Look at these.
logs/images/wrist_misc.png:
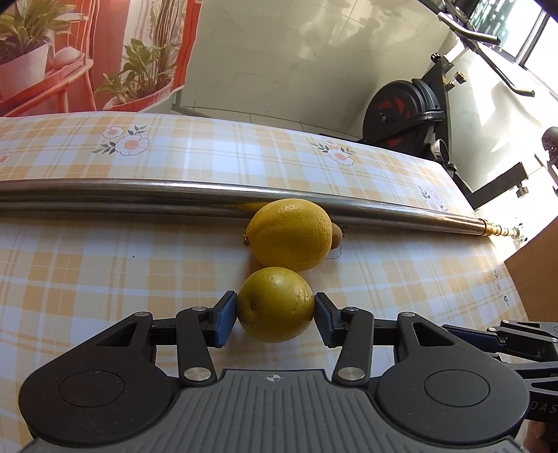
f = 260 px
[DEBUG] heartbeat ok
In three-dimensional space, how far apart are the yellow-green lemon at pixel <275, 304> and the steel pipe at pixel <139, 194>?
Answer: 5.1 in
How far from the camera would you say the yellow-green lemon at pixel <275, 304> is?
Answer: 5.2 in
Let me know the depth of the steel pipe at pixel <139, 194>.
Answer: 7.0 in
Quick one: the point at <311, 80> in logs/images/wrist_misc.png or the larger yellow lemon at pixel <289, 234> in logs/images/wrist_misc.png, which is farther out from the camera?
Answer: The point at <311, 80> in logs/images/wrist_misc.png
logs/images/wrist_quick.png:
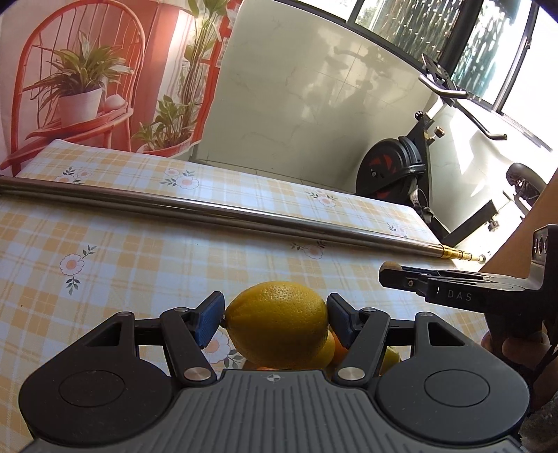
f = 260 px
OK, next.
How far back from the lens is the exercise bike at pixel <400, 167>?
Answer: 45.6 in
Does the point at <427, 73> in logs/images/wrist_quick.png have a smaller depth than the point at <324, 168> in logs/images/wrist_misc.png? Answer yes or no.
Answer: No
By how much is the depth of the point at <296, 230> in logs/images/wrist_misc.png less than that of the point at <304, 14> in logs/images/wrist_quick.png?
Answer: 30.2 in
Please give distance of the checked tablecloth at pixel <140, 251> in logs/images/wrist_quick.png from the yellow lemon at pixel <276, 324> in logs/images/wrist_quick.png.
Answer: 8.7 in
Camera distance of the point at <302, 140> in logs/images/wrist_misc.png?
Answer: 13.4 in
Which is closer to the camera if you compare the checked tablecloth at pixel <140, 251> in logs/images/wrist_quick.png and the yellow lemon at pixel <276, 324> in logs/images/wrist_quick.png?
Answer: The yellow lemon
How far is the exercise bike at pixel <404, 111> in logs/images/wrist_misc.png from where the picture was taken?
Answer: 38.2 in
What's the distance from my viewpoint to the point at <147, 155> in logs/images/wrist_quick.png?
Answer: 17.2 in
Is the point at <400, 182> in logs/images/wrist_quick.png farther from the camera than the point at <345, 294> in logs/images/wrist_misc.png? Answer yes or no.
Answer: Yes
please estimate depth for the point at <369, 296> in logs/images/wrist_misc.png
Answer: 8.5 in
